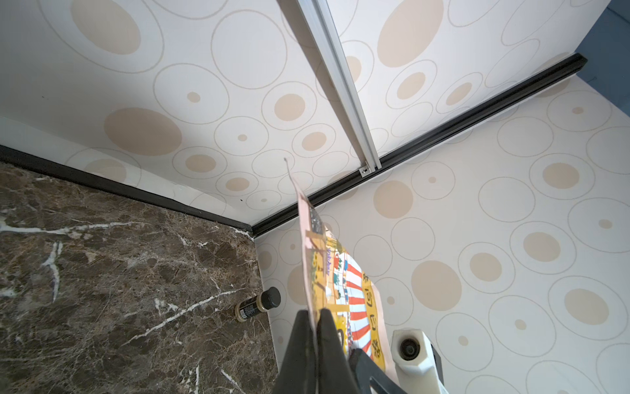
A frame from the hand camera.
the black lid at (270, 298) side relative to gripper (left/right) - Left.
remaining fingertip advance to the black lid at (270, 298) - 26.8 centimeters.
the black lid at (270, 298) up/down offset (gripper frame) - 30.9 centimeters down.
